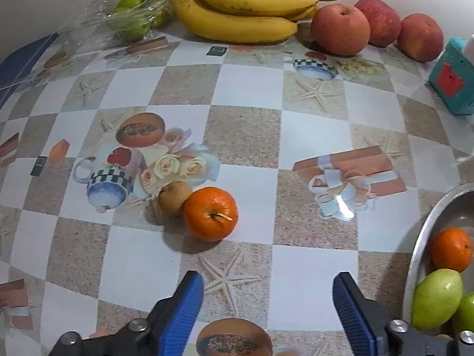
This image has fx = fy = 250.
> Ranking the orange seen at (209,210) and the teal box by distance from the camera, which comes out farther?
teal box
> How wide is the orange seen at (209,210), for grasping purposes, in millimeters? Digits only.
35
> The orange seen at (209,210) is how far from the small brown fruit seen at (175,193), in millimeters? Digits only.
32
